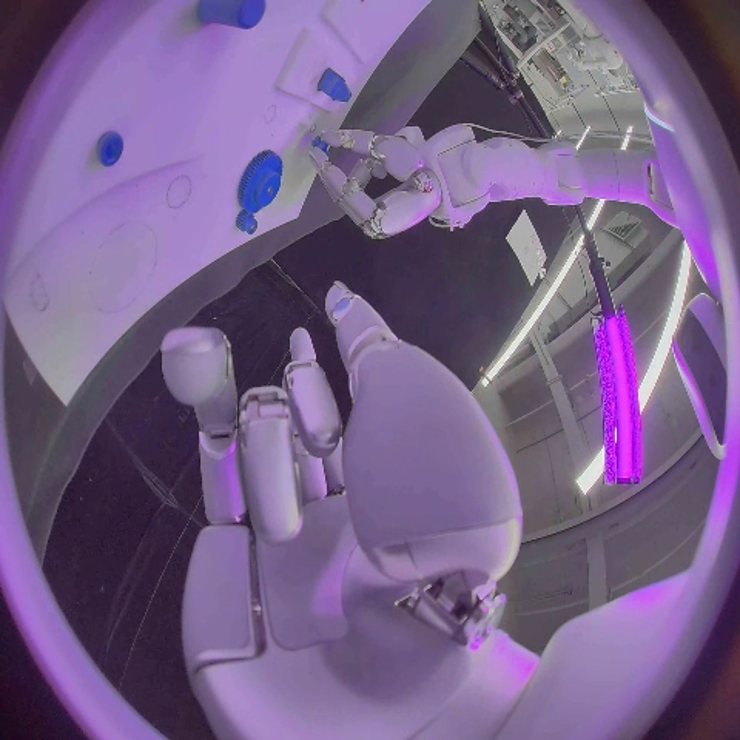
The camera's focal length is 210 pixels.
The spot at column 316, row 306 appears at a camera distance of ninety-three centimetres.
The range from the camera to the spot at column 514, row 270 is eighty-seven centimetres.
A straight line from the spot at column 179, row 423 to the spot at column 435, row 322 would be one hundred nine centimetres long.
